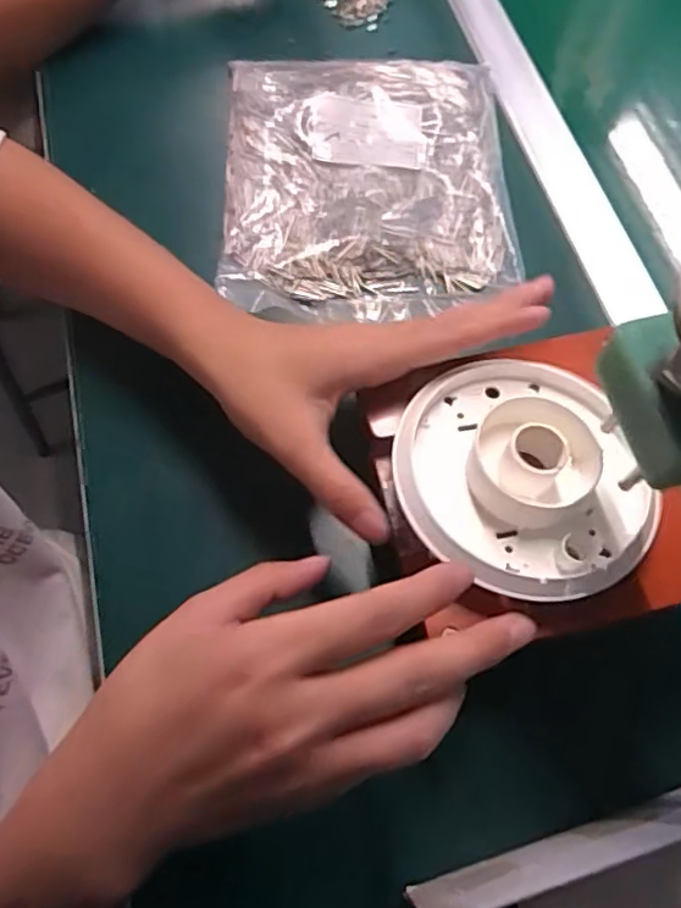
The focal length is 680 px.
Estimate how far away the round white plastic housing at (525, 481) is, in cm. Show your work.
Opposite edges: (396, 495), (661, 495)
Physical span ~ 12.4 cm
Span in the image = 661 - 396 = 265 px
Distance = focal length * physical span / span in the image = 680 * 12.4 / 265 = 31.8 cm
